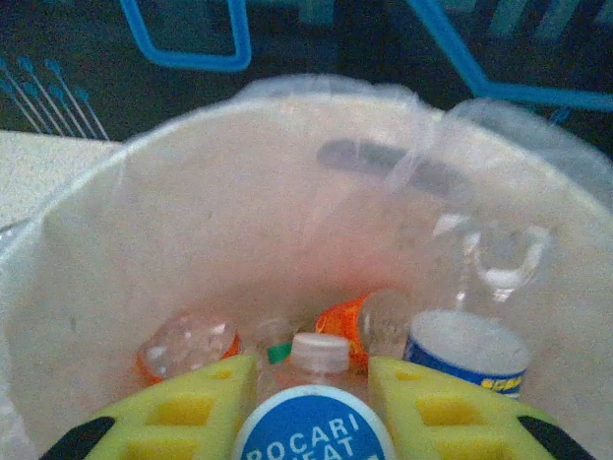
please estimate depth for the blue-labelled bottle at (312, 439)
~6.8cm
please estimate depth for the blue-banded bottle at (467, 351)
~17.7cm
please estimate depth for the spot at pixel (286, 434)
~6.9cm
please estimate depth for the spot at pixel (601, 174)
~15.5cm
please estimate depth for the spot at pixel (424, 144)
~18.9cm
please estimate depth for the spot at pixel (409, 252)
~27.1cm
